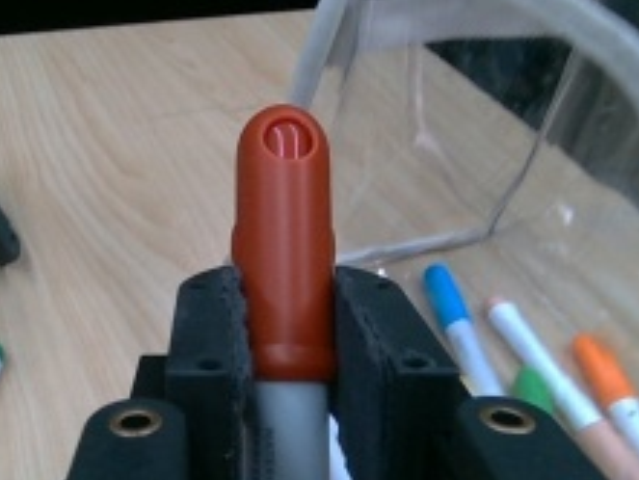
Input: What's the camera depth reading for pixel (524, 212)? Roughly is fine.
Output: 0.47 m.
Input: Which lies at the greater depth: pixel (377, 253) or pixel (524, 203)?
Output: Pixel (524, 203).
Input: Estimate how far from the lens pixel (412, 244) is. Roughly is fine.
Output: 0.41 m.
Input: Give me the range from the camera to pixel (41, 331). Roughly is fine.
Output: 0.30 m.
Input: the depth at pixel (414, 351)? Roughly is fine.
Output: 0.08 m.
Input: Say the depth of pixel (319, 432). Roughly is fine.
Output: 0.10 m.
